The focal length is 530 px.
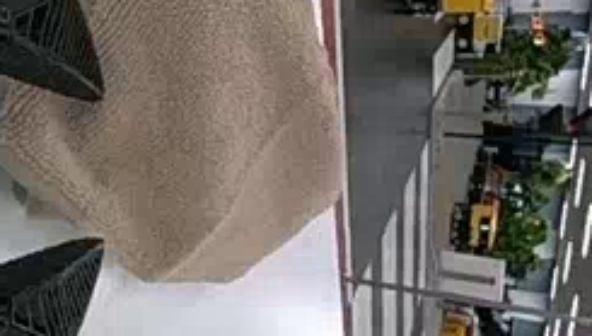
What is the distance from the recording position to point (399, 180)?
5164 mm

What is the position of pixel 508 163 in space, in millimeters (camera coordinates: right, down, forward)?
(5496, -122, 13594)

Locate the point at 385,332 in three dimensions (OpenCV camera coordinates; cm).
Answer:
(85.1, 157.0, 499.5)

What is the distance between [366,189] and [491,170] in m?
10.360

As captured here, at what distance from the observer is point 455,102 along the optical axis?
26.986 ft

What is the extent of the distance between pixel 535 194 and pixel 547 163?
36.74 inches

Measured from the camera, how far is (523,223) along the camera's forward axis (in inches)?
407.60

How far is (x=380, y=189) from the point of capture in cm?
447.9

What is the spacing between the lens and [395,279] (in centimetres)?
531.9

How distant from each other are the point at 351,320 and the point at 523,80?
610.7 cm

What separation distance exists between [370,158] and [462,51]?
17.429ft

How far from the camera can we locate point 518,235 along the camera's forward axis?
10240 millimetres

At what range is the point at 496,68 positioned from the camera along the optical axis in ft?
27.445

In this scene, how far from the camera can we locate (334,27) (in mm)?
3043

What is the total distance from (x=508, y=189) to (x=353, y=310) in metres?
10.421

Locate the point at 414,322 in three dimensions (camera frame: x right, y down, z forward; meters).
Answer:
(1.486, 1.948, 6.589)

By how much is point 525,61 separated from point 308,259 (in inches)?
349.41

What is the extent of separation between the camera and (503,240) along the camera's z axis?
403.48 inches
